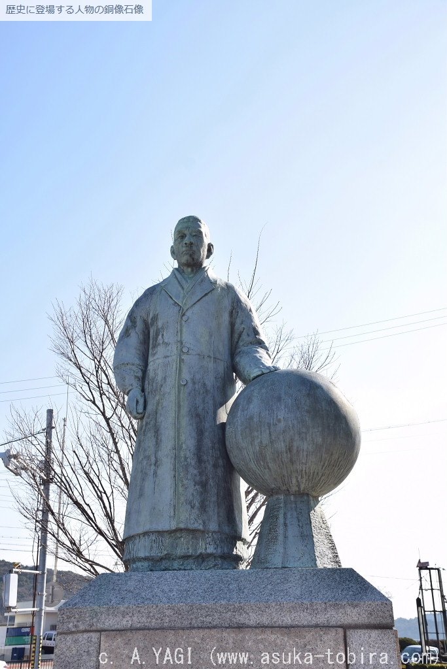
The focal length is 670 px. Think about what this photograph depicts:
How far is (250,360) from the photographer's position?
5.06m

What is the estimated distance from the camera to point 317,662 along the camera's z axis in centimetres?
364

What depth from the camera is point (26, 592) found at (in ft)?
226

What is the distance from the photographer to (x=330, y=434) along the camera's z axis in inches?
166

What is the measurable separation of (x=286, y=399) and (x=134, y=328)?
5.41ft

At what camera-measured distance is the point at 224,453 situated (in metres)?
4.84

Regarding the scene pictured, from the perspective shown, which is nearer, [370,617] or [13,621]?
[370,617]

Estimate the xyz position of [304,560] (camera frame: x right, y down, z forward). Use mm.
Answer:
(500, 1398, 4145)

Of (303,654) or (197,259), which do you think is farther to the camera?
(197,259)

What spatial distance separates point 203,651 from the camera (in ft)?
12.1

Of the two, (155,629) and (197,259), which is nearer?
(155,629)

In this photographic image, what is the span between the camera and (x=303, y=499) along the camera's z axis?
14.3 feet

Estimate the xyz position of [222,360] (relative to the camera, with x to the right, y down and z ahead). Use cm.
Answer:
(-1, 20, 517)

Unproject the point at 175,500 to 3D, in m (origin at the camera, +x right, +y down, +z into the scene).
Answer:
(-0.32, 1.13, 4.56)

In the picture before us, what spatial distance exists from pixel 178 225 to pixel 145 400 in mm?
1448

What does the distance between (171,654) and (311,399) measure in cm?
169

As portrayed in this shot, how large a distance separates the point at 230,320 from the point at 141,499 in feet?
5.08

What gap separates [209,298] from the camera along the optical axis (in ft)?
17.3

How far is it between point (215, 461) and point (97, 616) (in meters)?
1.34

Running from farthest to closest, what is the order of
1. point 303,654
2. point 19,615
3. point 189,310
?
point 19,615 > point 189,310 > point 303,654

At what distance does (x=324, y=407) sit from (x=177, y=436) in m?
1.13

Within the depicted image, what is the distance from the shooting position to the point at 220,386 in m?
5.07

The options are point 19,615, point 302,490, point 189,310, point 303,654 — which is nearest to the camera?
point 303,654
